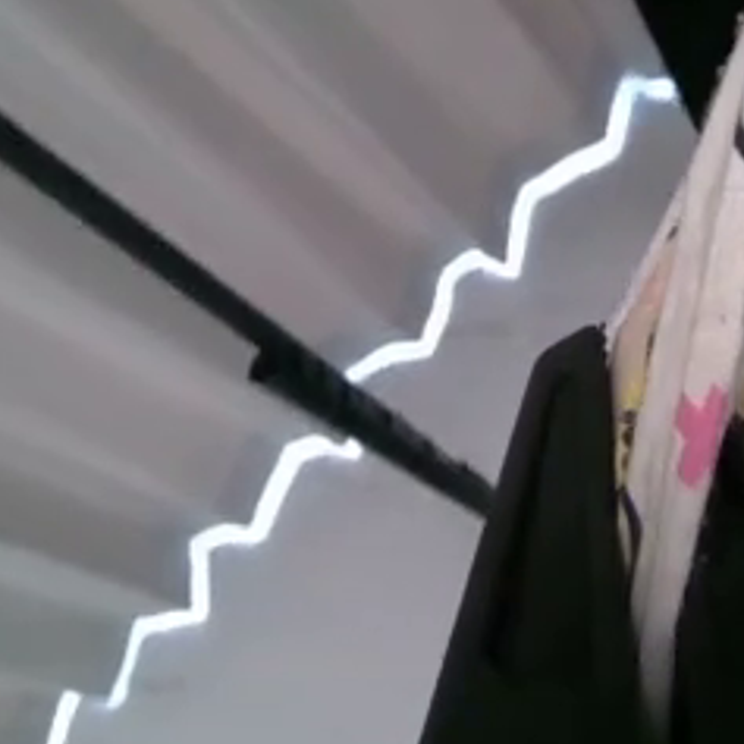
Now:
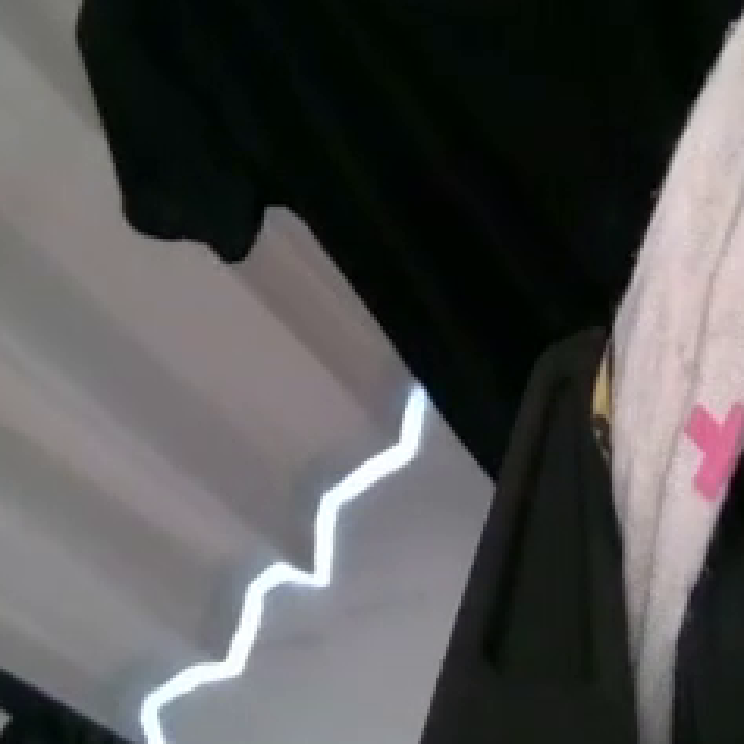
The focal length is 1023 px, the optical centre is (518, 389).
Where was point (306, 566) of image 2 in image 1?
[498, 256]
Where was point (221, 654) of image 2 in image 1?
[416, 335]
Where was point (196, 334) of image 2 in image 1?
[407, 1]
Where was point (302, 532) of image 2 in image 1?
[498, 221]
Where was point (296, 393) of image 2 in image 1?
[503, 76]
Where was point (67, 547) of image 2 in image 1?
[278, 216]
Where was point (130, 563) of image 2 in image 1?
[335, 237]
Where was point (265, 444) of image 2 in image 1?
[468, 127]
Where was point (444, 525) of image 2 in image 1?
[633, 228]
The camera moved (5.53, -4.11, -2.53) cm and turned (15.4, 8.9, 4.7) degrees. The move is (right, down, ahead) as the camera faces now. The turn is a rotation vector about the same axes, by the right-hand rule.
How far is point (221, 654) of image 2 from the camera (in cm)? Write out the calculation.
Match in image 1: (416, 335)
Lens distortion: small
With the camera's turn undone = (416, 335) rotated by (-15.4, -8.9, -4.7) degrees = (254, 632)
Disparity in x = 254 - 221 = 33 px
Pixels from centre = 254 - 518 = -264 px
Depth = (focal length * move right - pixels from centre * move ahead) / disparity = (1023 * 5.53 - (-264) * (-2.53)) / 33 = (5657.19 - 667.92) / 33 = 4989.27 / 33 = 151.2 cm
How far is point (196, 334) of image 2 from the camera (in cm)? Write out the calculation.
Match in image 1: (407, 1)
Lens distortion: small
With the camera's turn undone = (407, 1) rotated by (-15.4, -8.9, -4.7) degrees = (234, 302)
Disparity in x = 234 - 196 = 38 px
Pixels from centre = 234 - 518 = -284 px
Depth = (focal length * move right - pixels from centre * move ahead) / disparity = (1023 * 5.53 - (-284) * (-2.53)) / 38 = (5657.19 - 718.52) / 38 = 4938.67 / 38 = 130.0 cm
